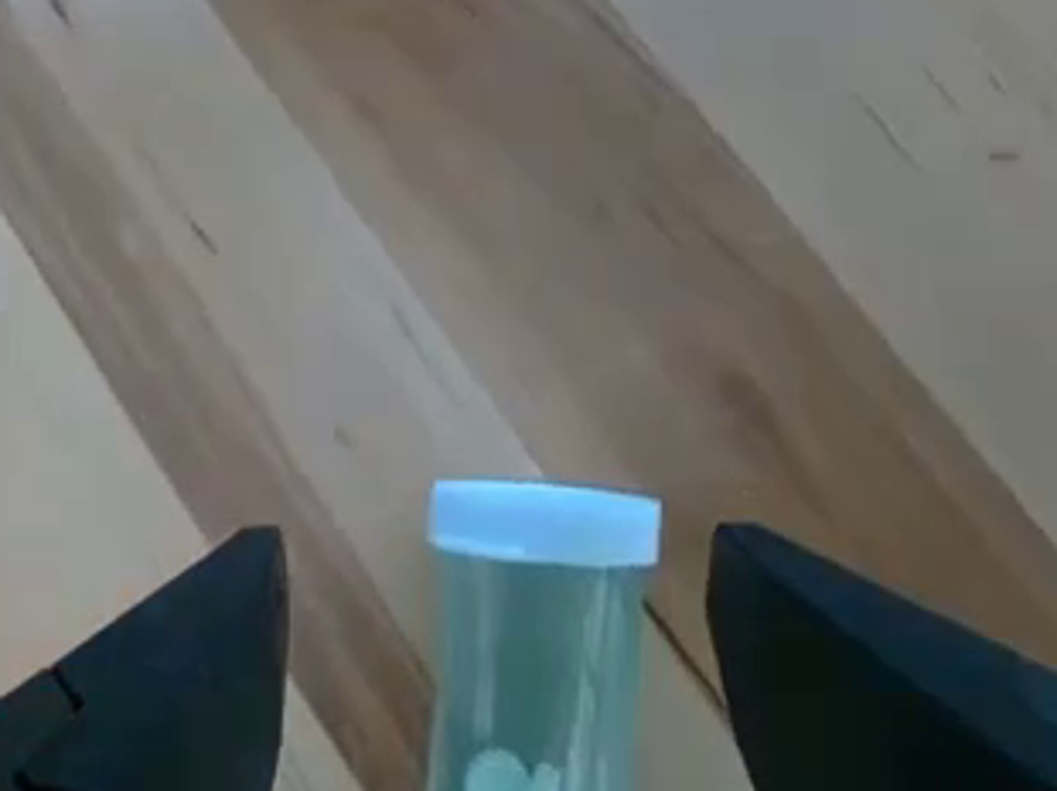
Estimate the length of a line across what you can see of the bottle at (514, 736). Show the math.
Real size ≈ 2.6 cm
Edges: (431, 734), (635, 741)
Size in pixels = √((635 − 431)² + (741 − 734)²) = 204 px
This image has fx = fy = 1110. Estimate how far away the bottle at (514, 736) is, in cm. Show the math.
Depth = focal length × real size ÷ size in pixels = 1110 × 2.6 ÷ 204 = 14.1 cm
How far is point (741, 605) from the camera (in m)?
0.096
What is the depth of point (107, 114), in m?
0.167
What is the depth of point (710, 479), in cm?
14.2
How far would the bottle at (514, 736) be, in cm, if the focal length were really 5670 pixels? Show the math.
Depth = focal length × real size ÷ size in pixels = 5670 × 2.6 ÷ 204 = 72.3 cm
